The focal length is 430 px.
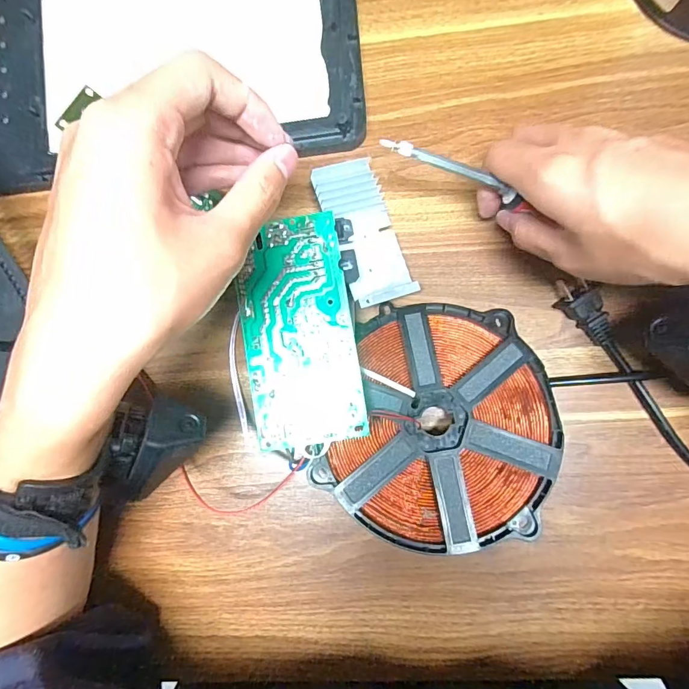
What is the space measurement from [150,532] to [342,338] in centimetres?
20.8

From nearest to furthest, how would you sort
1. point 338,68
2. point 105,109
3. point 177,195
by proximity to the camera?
point 105,109
point 177,195
point 338,68

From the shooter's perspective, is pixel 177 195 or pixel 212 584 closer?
pixel 177 195

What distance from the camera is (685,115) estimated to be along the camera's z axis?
308 millimetres

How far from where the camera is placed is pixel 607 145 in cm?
20.3

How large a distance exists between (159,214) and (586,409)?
292 mm

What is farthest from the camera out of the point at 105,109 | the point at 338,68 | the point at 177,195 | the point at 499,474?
the point at 338,68

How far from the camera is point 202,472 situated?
0.317m

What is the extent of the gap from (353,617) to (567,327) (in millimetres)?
254

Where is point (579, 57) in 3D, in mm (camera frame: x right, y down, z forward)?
(174, -213, 317)

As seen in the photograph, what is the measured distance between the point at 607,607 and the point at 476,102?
1.204ft

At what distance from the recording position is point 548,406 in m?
0.284

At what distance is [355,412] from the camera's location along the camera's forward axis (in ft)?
0.877

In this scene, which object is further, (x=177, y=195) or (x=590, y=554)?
(x=590, y=554)

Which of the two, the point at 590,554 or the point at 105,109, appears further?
the point at 590,554

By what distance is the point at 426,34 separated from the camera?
32.7cm

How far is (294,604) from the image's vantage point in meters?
0.305

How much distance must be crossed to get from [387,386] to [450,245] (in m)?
0.114

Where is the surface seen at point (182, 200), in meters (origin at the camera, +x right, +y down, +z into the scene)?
(-0.066, -0.059, 0.173)

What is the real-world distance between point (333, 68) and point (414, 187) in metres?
0.109

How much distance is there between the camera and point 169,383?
32.3cm

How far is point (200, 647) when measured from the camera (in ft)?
1.013

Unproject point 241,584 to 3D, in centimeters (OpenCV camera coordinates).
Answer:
(-7.4, 17.4, 30.9)
